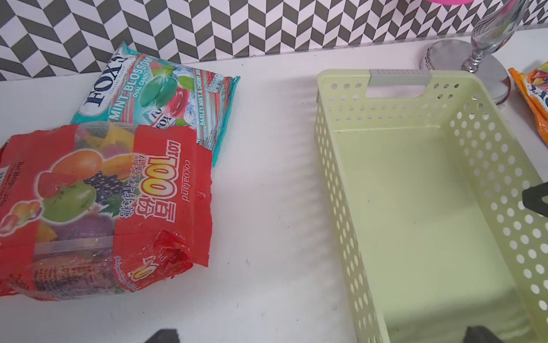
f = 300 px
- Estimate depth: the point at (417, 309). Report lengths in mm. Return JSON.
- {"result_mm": 285}
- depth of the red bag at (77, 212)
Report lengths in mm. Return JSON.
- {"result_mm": 257}
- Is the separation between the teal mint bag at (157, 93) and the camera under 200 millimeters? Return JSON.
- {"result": false}
